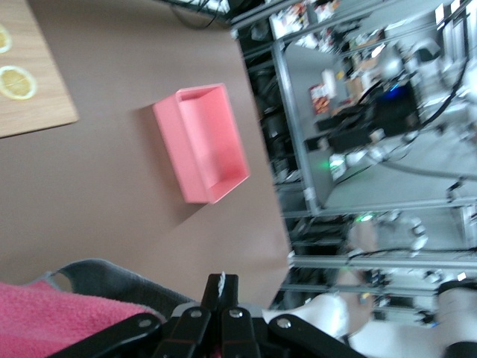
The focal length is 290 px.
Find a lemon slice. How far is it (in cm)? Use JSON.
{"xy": [16, 83], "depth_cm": 51.2}
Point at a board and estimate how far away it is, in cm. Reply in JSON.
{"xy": [37, 83], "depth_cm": 54.5}
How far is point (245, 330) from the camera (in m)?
0.104
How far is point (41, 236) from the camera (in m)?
0.531
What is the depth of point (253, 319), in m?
0.122
